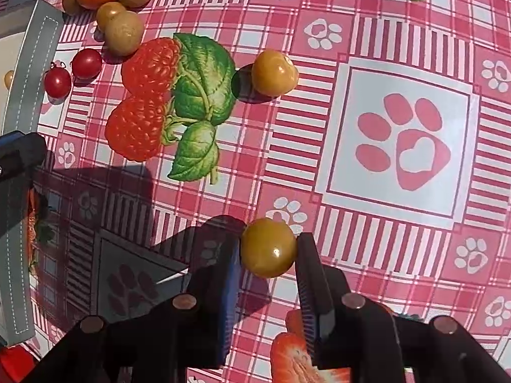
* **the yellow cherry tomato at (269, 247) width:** 0.021 meters.
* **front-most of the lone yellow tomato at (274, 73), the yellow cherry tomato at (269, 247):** The yellow cherry tomato.
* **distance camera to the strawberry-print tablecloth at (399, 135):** 0.129 meters.
